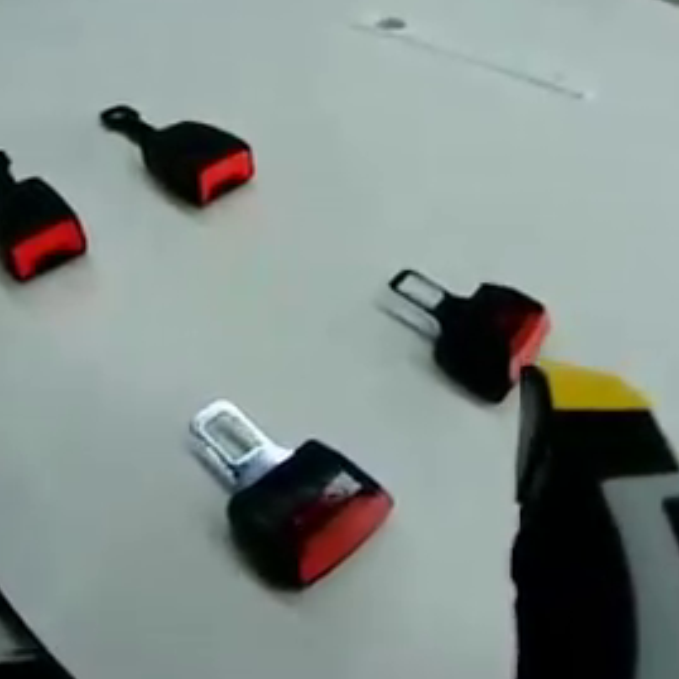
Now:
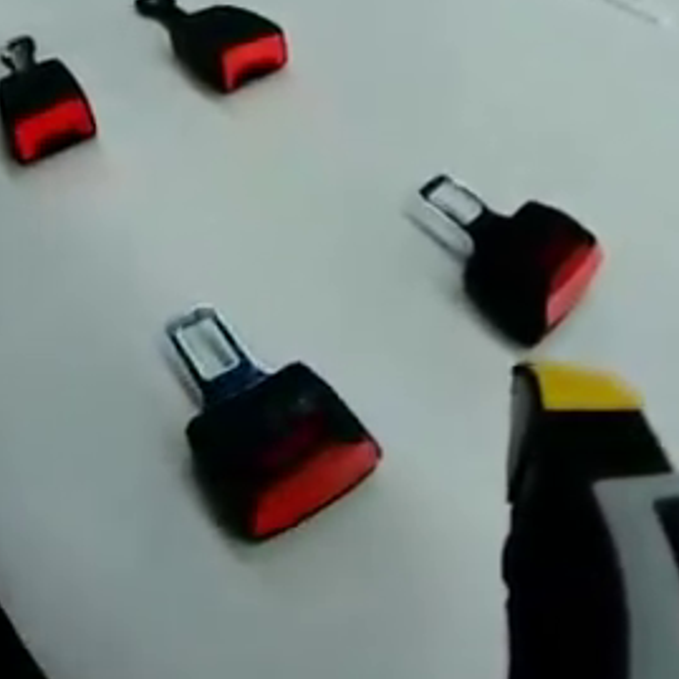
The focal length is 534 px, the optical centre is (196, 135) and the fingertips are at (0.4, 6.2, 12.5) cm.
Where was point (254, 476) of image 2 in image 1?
[291, 534]
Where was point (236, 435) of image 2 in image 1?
[269, 503]
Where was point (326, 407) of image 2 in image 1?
[344, 470]
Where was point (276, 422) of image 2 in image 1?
[304, 487]
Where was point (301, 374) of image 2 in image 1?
[316, 448]
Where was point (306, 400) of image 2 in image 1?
[325, 467]
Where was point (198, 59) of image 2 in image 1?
[172, 175]
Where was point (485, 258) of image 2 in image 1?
[451, 335]
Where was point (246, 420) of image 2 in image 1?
[277, 489]
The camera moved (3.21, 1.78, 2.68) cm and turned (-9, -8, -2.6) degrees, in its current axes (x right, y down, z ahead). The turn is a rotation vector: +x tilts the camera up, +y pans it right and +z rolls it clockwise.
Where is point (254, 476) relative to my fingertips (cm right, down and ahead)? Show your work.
Match in image 1: (291, 534)
Lens distortion: too large to triangulate
Depth by eye ≈ 12.8 cm
Right of the camera ≈ 1.6 cm
Down from the camera ≈ 9.6 cm
From the fingertips = (right, down, depth) − fingertips = (1.6, 9.6, 12.8) − (0.4, 6.2, 12.5) = (1.2, 3.4, 0.3) cm
Is that point where the fingertips would close? no
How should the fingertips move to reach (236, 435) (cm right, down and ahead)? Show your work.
Match in image 1: (269, 503)
Lens distortion: too large to triangulate
Depth by eye ≈ 13.9 cm
Right of the camera ≈ 1.2 cm
Down from the camera ≈ 8.8 cm
From the fingertips = (right, down, depth) − fingertips = (1.2, 8.8, 13.9) − (0.4, 6.2, 12.5) = (0.8, 2.6, 1.4) cm
Is that point where the fingertips would close? no
